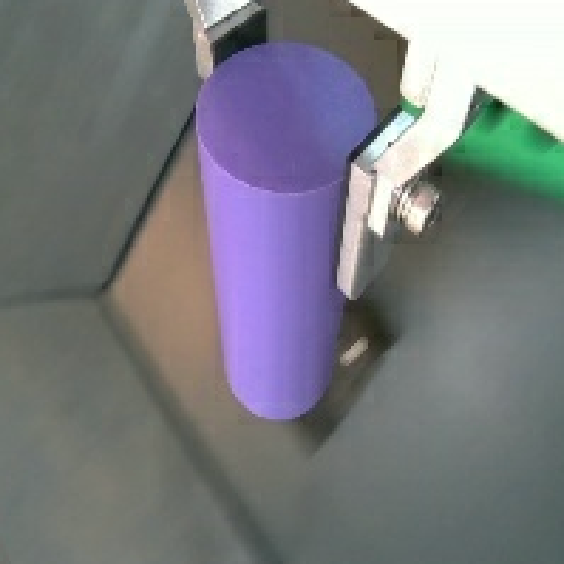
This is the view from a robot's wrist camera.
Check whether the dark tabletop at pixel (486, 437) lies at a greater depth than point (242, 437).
No
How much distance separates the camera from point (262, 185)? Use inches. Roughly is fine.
~4 in
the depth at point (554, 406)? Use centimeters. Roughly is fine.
~36 cm
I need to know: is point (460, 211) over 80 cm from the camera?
No
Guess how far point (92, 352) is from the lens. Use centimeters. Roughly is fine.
~52 cm
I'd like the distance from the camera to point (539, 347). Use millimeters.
~359 mm
